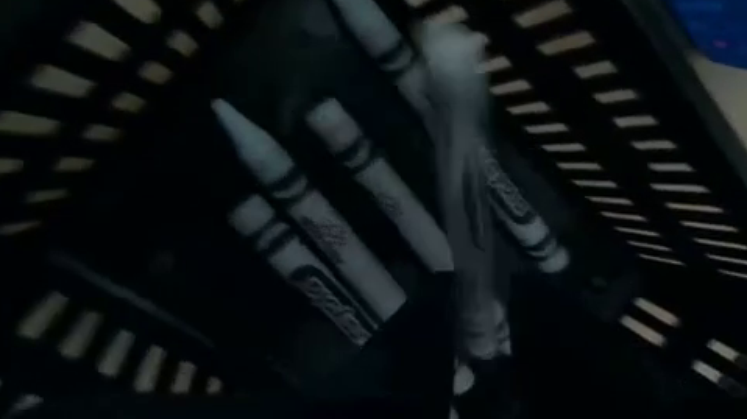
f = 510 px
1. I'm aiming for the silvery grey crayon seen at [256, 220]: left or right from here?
left
